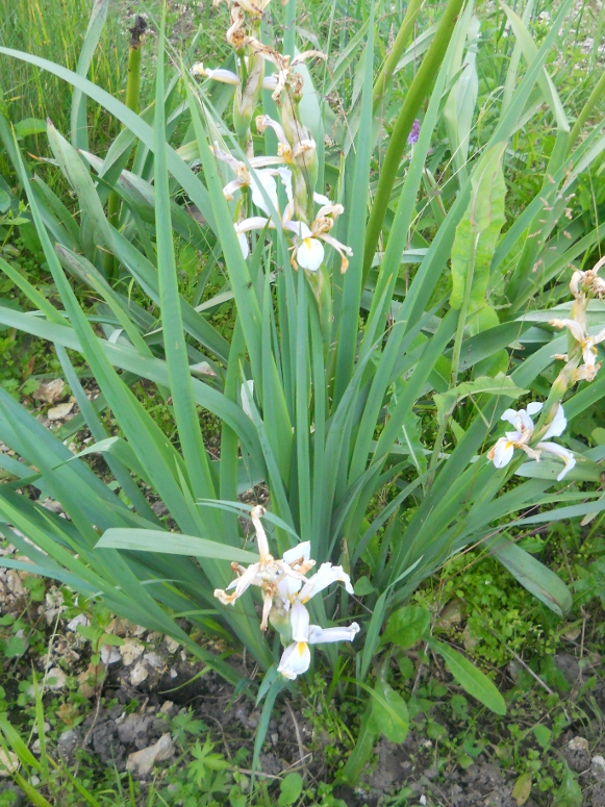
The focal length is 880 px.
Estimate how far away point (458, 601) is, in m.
0.93
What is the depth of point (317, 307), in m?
0.69
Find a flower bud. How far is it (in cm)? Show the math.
Position in the image: (248, 97)
Edges: (238, 136), (259, 55)
Size in pixels = sqrt((259 - 238)^2 + (136 - 55)^2) = 84 px
Actual size ≈ 6.4 cm
Depth = focal length * actual size / size in pixels = 880 * 6.4 / 84 = 67.0 cm
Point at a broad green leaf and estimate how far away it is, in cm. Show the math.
Position in the image: (479, 243)
Edges: (469, 330), (492, 147)
Size in pixels = sqrt((492 - 469)^2 + (330 - 147)^2) = 184 px
Actual size ≈ 14.8 cm
Depth = focal length * actual size / size in pixels = 880 * 14.8 / 184 = 70.8 cm
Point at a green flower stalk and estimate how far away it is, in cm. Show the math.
Position in the image: (134, 106)
Edges: (107, 277), (141, 17)
Size in pixels = sqrt((141 - 107)^2 + (277 - 17)^2) = 262 px
Actual size ≈ 30.2 cm
Depth = focal length * actual size / size in pixels = 880 * 30.2 / 262 = 101.4 cm
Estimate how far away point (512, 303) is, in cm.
102.5
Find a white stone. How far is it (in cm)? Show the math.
Position in the image: (150, 756)
Edges: (128, 770), (172, 741)
Size in pixels = sqrt((172 - 128)^2 + (770 - 741)^2) = 53 px
Actual size ≈ 4.9 cm
Depth = focal length * actual size / size in pixels = 880 * 4.9 / 53 = 81.4 cm
